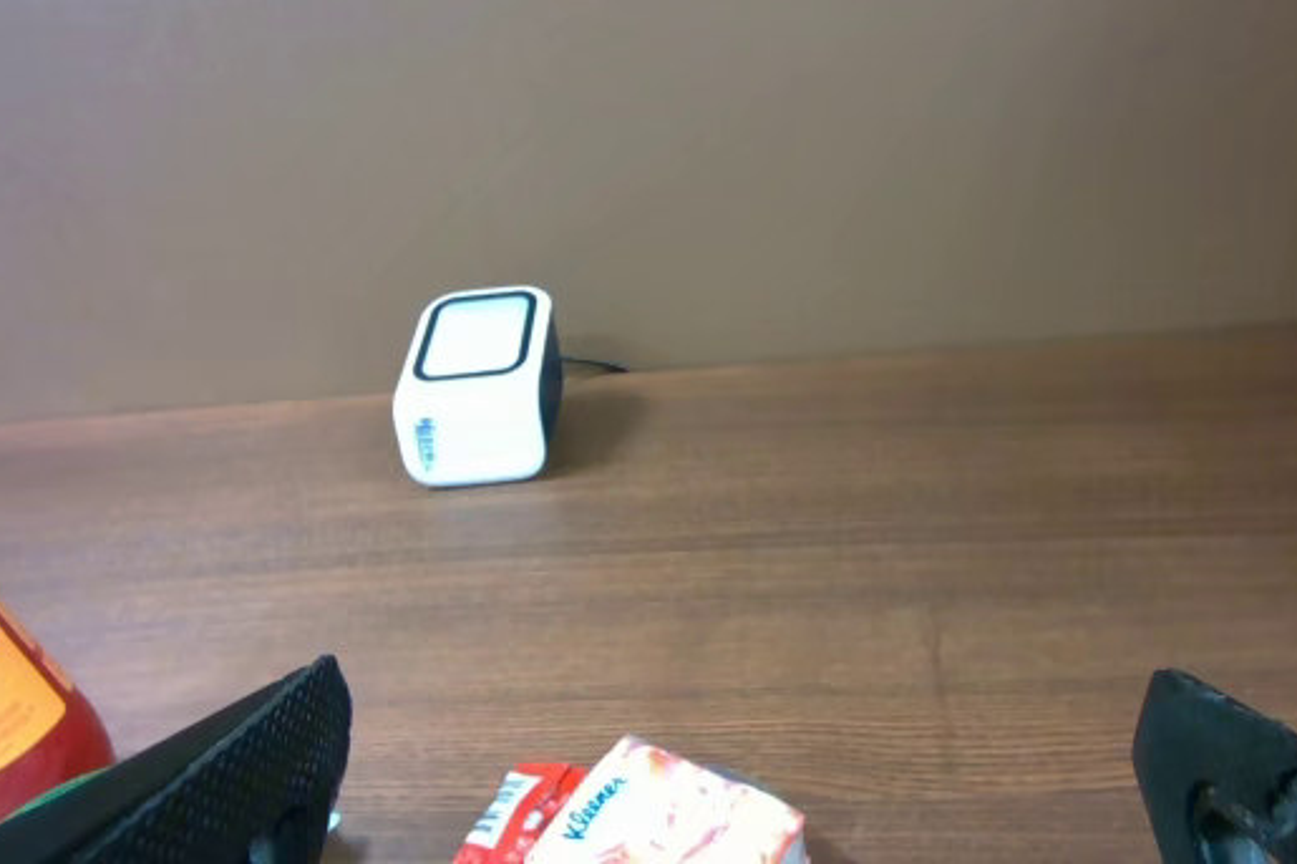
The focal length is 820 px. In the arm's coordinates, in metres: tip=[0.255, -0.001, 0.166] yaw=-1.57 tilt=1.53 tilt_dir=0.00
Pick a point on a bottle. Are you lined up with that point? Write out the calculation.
Bottle: pixel (26, 736)
Spot straight below the gripper: below the image
Offset right in the image ≈ -0.251 m
Offset up in the image ≈ 0.121 m
Image right, in the arm's axes = (cos(yaw), sin(yaw)) = (cos(-1.57), sin(-1.57)) = (0.001, -1.000)
Image up, in the arm's axes = (-sin(yaw), cos(yaw)) = (1.000, 0.001)
Move = offset right · image right + offset up · image up = -0.251 · (0.001, -1.000) + 0.121 · (1.000, 0.001) = (0.121, 0.251) m
Target = tip + move = (0.255, -0.001) + (0.121, 0.251) = (0.376, 0.250) m
Distance to move = √(0.121² + 0.251²) = 0.279 m
Lined up (within 0.02 m)? 0.279 ≥ 0.02, so no
